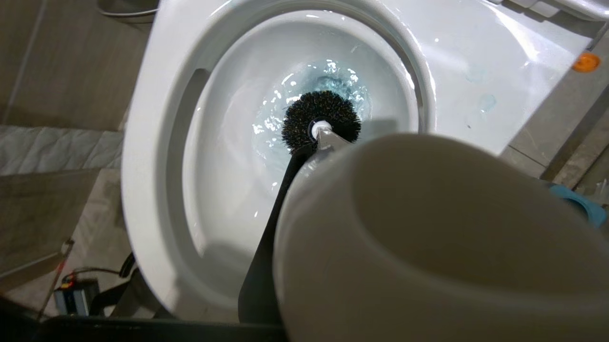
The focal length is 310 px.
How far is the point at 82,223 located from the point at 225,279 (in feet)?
2.473

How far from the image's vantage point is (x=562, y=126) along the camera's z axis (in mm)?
620

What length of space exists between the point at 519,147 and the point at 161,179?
27.16 inches

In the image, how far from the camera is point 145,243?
362 mm

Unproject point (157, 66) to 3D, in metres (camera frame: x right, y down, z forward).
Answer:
(-0.161, -0.115, 0.331)

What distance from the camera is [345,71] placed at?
0.444 metres

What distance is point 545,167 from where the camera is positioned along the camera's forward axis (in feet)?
2.063

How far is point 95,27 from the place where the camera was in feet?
2.034

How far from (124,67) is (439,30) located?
2.453ft

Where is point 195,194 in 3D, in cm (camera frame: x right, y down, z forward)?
(-15.1, 3.3, 42.1)

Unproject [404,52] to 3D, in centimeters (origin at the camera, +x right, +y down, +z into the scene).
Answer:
(10.7, -12.9, 32.8)

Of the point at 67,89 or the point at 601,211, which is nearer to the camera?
the point at 601,211

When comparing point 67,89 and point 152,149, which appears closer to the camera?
point 152,149

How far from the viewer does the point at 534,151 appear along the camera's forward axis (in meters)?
0.633

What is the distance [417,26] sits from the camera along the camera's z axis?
0.278 m

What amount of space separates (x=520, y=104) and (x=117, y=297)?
0.767m

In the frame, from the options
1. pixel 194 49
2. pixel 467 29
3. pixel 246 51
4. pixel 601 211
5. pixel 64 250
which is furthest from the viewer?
pixel 64 250

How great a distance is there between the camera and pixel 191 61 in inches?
13.23

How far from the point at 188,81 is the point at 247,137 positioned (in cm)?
13.4

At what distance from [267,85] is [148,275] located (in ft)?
0.981

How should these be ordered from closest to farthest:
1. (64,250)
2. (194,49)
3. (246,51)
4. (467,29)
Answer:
(467,29) → (194,49) → (246,51) → (64,250)

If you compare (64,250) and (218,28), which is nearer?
(218,28)

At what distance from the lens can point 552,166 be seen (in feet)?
2.045
